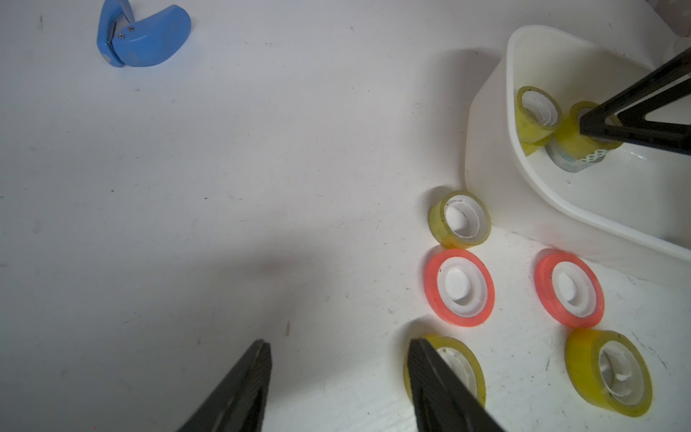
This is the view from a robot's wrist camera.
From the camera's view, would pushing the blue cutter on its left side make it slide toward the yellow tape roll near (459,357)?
Yes.

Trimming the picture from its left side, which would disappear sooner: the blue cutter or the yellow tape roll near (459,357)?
The blue cutter.

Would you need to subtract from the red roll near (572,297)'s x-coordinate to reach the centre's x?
Yes.

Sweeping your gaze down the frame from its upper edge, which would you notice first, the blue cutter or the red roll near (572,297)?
The blue cutter.

